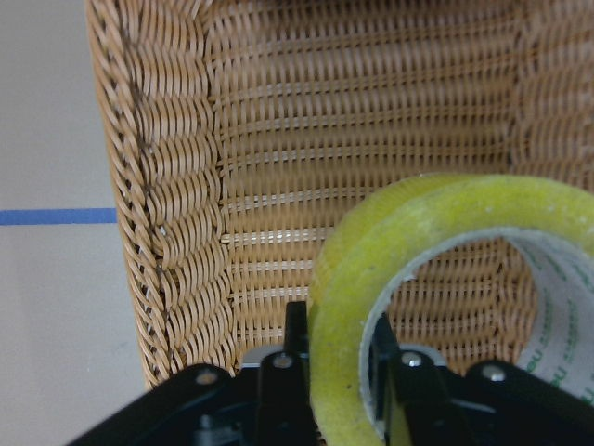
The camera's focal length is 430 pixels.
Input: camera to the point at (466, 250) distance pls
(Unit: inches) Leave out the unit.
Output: 10.3
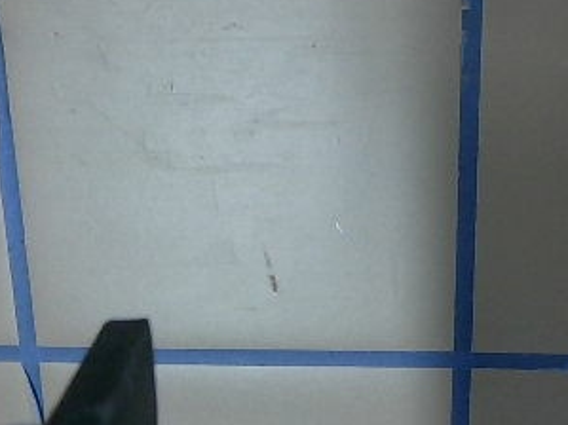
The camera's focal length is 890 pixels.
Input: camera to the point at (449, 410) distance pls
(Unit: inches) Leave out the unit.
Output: 19.7
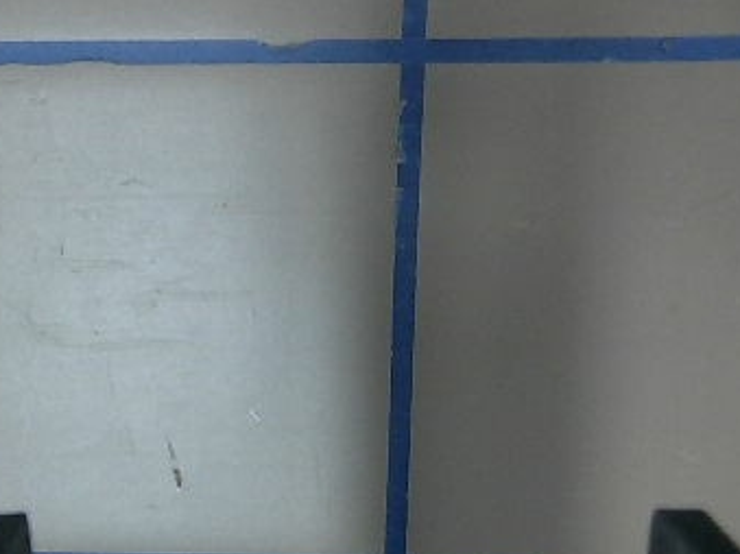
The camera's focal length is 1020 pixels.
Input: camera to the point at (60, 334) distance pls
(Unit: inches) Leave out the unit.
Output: 17.6
